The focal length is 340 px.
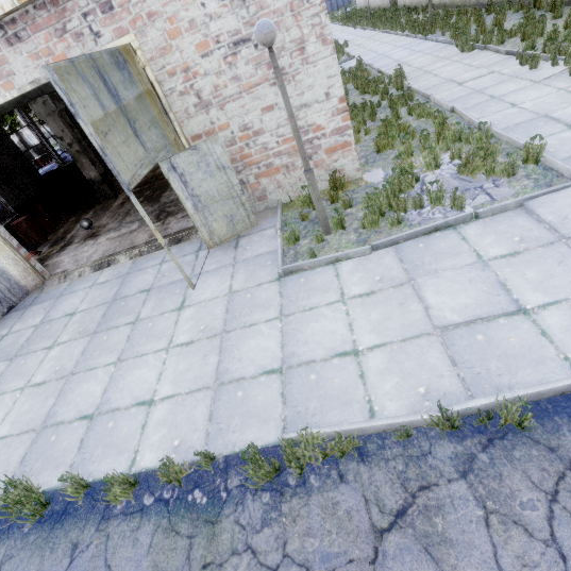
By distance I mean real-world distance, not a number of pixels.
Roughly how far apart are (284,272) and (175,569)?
13.9 ft

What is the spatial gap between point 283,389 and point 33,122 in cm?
1784

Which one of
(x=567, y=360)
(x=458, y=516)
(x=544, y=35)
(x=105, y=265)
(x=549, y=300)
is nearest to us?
(x=458, y=516)

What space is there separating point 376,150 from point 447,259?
472 centimetres

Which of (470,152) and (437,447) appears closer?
(437,447)

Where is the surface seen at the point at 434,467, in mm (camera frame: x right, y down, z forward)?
(1355, 1657, 3079)

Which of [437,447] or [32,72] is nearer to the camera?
[437,447]

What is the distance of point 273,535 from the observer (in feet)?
10.2

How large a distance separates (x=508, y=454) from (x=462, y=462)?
1.29ft

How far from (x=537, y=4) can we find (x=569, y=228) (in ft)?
50.3

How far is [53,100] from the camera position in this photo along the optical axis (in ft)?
38.8

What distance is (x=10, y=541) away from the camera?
3.97 m

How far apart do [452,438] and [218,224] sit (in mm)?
5774

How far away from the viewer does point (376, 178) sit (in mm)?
7693

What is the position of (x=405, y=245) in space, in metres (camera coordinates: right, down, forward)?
(1.98, -0.66, 5.60)

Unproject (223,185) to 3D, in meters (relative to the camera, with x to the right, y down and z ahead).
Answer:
(-1.25, -2.03, 6.93)

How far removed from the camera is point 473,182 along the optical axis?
6251 mm

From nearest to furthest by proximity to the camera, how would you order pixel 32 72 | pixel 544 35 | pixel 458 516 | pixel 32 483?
pixel 458 516
pixel 32 483
pixel 32 72
pixel 544 35

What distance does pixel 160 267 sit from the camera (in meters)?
8.06

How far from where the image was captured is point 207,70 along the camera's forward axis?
666 cm

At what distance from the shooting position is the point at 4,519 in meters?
4.22

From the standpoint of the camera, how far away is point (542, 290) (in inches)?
161

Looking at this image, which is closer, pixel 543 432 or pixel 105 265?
pixel 543 432
